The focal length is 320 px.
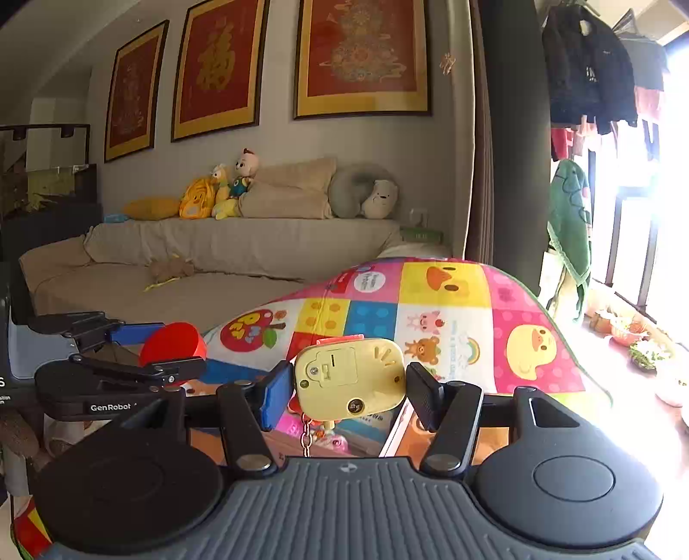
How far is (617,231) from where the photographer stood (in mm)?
2266

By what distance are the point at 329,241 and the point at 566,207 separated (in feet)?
3.721

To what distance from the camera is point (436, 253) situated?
3.431ft

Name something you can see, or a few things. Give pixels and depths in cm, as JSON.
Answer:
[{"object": "red disc", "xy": [172, 345], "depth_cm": 23.2}, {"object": "mat", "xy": [452, 310], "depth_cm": 64.0}, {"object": "pink box", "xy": [398, 431], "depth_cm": 38.5}, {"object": "beige sofa", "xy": [194, 267], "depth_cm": 156.7}]

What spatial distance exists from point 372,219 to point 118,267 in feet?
5.253

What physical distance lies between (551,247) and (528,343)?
1053mm

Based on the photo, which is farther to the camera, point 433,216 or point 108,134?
point 108,134

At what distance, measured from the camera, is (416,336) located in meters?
0.620

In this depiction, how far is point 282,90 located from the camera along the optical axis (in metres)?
1.456

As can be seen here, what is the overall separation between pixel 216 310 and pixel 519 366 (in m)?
0.968

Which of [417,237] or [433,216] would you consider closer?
[417,237]

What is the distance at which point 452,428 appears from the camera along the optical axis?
7.0 cm

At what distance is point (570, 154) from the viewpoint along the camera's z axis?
1.961 m

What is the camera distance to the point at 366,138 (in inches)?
55.98

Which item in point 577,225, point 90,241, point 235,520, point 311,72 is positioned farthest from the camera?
point 90,241

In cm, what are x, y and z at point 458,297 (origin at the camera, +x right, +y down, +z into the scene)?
(23.4, 1.1, 66.2)

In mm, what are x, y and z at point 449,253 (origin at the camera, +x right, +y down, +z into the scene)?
(337, -131, 1041)

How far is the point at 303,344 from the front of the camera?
620 mm
